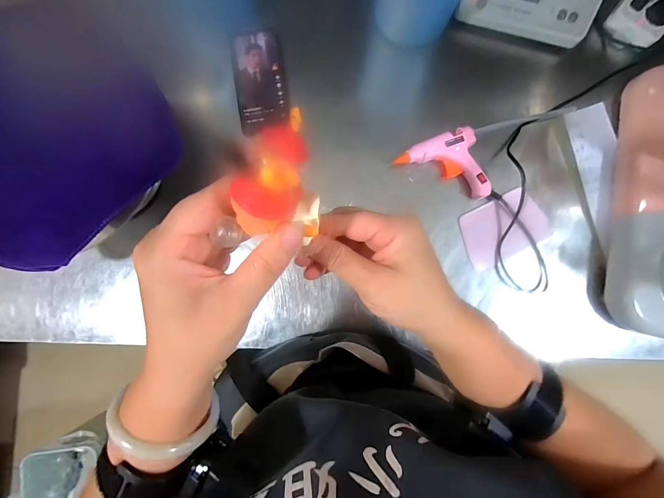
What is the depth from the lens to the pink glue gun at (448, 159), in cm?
46.2
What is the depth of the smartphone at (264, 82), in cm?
47.7
